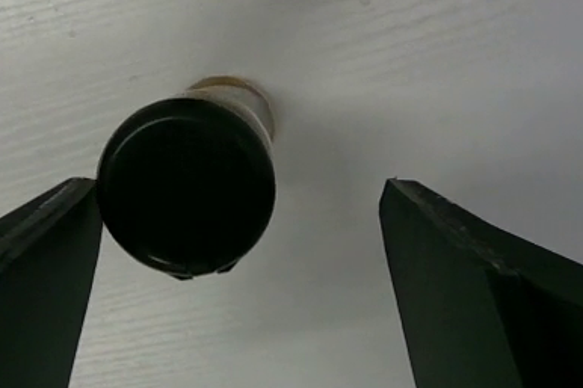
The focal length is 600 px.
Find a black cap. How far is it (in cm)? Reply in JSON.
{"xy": [186, 175], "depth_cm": 12.8}
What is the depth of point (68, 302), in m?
0.12
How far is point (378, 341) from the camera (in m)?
0.24
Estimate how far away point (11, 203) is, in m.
0.24
